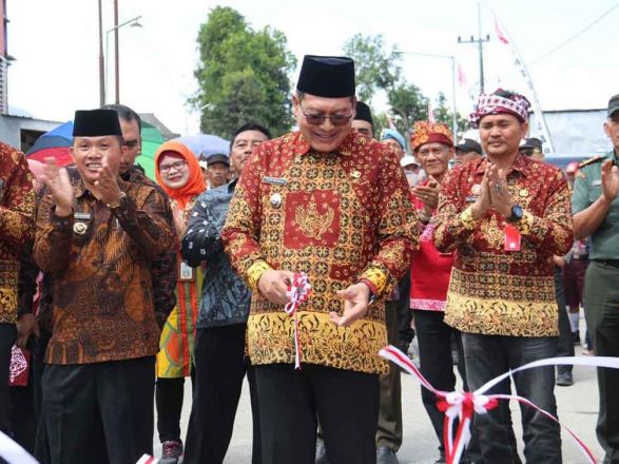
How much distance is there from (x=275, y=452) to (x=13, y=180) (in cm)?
189

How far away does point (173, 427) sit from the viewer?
6032mm

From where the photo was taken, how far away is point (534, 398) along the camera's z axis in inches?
177

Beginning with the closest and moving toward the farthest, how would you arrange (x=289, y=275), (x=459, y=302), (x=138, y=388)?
(x=289, y=275)
(x=138, y=388)
(x=459, y=302)

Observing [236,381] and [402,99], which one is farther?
[402,99]

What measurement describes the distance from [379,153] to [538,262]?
4.41ft

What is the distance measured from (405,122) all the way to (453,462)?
211 ft

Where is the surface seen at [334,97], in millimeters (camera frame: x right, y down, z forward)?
(96, -509, 3452)

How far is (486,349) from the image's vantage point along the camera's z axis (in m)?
4.63

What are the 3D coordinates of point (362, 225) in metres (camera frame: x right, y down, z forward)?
(0.20, -0.03, 3.50)

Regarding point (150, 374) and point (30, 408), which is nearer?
point (150, 374)

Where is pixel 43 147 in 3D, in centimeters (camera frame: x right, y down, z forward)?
(-231, -74, 792)

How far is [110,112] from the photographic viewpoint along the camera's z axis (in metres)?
4.04

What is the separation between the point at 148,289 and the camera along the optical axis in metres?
4.03

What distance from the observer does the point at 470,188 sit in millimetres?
4780

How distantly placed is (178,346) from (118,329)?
203 cm

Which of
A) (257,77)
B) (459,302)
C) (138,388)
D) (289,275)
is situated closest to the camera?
(289,275)

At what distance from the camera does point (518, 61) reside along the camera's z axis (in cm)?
1892

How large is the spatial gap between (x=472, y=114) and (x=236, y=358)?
188cm

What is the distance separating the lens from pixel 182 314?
5.92 m

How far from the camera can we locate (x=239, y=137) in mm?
5563

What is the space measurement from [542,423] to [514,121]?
1.51 m

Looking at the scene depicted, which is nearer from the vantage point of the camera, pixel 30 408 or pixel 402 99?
pixel 30 408
